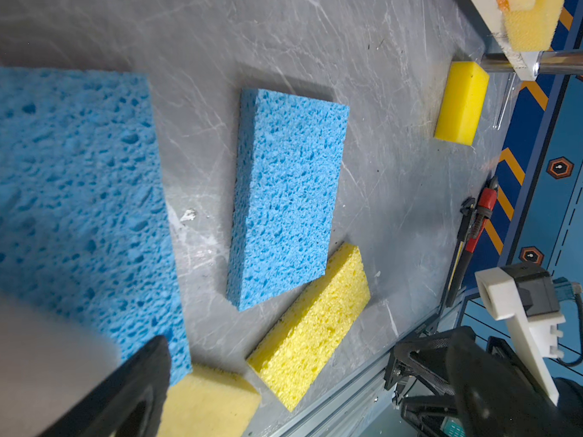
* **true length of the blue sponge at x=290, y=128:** 4.7 inches
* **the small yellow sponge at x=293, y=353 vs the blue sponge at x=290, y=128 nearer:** The blue sponge
